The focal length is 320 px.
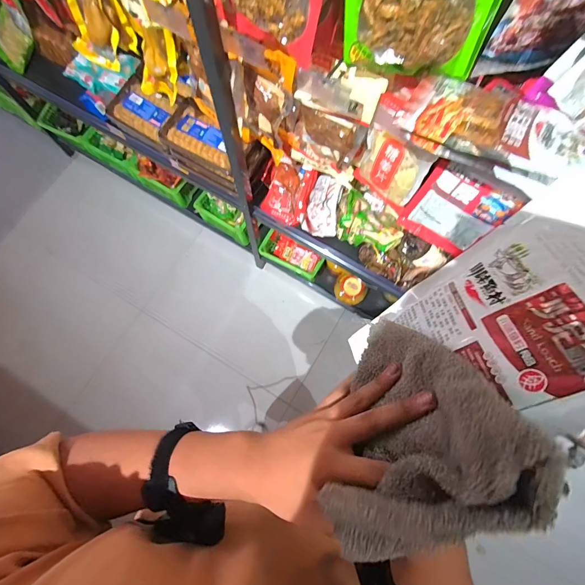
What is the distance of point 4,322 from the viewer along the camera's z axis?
80.95 inches

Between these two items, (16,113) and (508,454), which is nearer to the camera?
(508,454)

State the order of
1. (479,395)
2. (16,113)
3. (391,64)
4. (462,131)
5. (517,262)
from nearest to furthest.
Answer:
(479,395), (517,262), (462,131), (391,64), (16,113)

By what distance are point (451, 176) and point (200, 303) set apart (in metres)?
1.27

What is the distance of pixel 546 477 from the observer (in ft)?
0.50

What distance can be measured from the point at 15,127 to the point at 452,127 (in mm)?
2130

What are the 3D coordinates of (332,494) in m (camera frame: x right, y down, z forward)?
(0.026, 0.131, 0.208)

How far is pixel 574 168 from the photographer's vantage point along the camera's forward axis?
0.42 metres

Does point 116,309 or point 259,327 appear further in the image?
point 116,309

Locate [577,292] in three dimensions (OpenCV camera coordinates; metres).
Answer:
(0.190, 0.000, 0.217)

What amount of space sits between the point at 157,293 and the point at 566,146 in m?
1.54

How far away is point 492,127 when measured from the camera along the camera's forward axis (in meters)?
0.44

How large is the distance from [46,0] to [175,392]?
139.9 centimetres

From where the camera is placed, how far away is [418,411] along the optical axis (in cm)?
23.8

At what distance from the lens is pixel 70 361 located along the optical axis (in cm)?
241.2

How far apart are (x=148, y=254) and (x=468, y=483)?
8.157ft

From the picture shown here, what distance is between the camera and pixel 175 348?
1567 millimetres

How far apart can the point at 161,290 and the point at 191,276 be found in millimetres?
157

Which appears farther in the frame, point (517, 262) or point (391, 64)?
point (391, 64)

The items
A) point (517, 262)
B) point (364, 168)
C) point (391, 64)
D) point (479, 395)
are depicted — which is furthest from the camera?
point (364, 168)

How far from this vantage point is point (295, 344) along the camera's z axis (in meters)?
1.49

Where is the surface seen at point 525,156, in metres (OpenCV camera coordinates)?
(0.301, -0.176, 0.423)

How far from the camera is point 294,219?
103.6 centimetres
